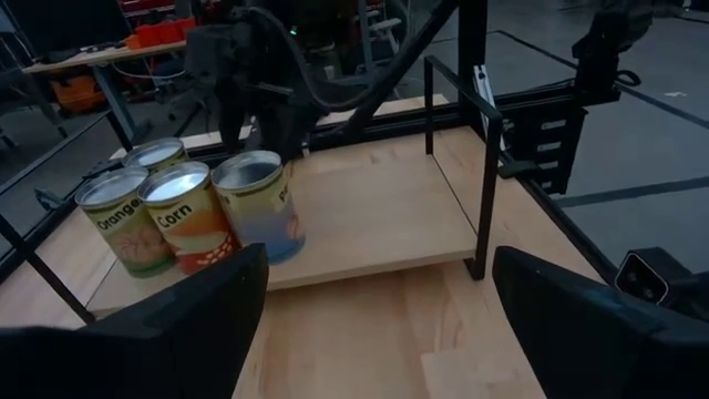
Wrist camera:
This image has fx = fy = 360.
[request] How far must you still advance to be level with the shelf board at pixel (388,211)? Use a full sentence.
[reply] Looking down the gripper's axis, the fingertips are behind the shelf board at pixel (388,211) by 29.0 cm.
